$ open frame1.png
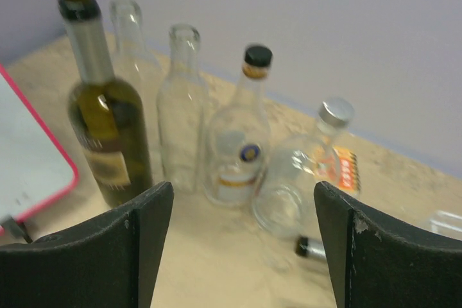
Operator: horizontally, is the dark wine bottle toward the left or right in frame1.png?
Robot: Left.
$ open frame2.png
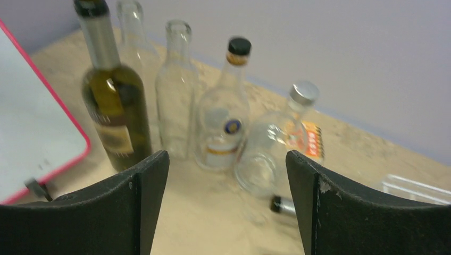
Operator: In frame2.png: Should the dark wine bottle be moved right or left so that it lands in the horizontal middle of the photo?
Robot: Right.
